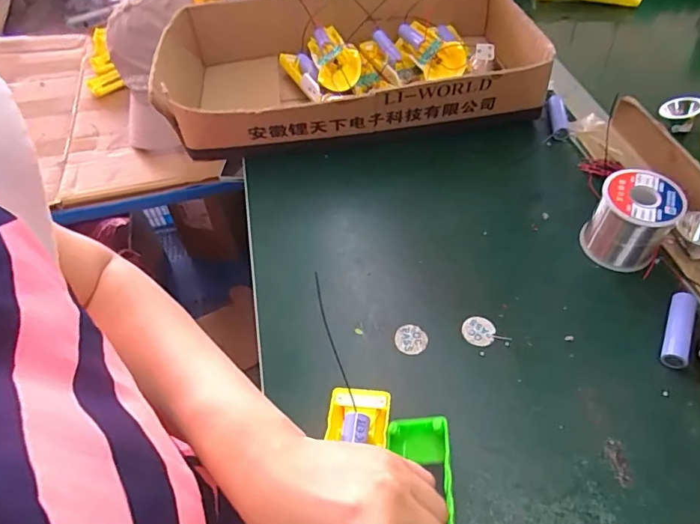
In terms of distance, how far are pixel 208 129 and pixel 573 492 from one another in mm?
457

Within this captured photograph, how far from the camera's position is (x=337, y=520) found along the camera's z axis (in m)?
0.222

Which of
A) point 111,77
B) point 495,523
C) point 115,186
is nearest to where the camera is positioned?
point 495,523

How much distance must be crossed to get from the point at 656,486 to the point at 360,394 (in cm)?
21.0

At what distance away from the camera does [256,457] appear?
248 mm

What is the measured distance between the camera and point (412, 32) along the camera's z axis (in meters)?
0.619

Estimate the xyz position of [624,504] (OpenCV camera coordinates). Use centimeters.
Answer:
(18.1, 15.9, 30.2)

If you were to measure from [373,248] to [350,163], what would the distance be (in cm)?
12.2

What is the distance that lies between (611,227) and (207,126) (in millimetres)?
402

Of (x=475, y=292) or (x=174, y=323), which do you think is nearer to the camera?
(x=174, y=323)

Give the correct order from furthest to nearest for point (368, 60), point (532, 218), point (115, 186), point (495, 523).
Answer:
point (115, 186) > point (368, 60) > point (532, 218) > point (495, 523)

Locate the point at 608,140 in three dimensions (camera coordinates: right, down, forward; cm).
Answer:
(29.1, -13.7, 51.5)

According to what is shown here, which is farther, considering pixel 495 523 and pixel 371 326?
pixel 371 326

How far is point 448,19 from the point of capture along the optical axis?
653 mm

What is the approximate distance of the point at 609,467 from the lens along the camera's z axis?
316 millimetres

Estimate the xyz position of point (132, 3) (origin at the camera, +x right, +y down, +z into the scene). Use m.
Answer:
(-0.348, -0.419, 0.796)

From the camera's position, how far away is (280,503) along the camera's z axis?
234mm

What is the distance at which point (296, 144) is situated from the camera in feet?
1.761

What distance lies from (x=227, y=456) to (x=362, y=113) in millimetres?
371

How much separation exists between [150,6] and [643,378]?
2.822 ft

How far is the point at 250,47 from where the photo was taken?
0.662 m

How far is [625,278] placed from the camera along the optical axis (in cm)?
40.9

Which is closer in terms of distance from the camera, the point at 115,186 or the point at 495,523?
the point at 495,523
